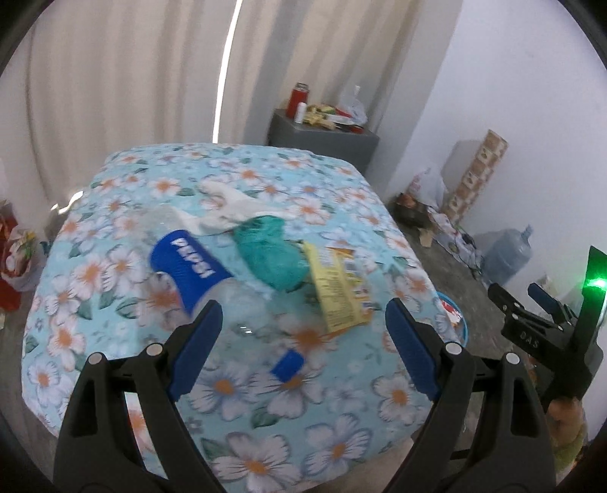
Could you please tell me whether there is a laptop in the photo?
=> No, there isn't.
i need the depth for the teal crumpled cloth at (273, 254)
Round it.
=> 24 cm
Please identify which of the yellow snack wrapper at (340, 288) and the flowered bedspread at (266, 436) is nearest the camera.
=> The flowered bedspread
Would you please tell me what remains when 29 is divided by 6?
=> Dividing 29 by 6 leaves a remainder of 5.
Say the depth of point (161, 137). Round it.
=> 91 cm
I'd like to know how much farther point (335, 238) is than point (214, 410) from where the camera is. Round it.
=> 19 cm
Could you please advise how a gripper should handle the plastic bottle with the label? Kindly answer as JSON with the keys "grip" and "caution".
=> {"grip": "close gently around the labelled middle", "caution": "avoid squeezing hard, as thin plastic can crumple"}
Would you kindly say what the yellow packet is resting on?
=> The yellow packet is resting on the flowered fabric.
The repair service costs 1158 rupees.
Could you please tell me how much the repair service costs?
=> 1158 rupees
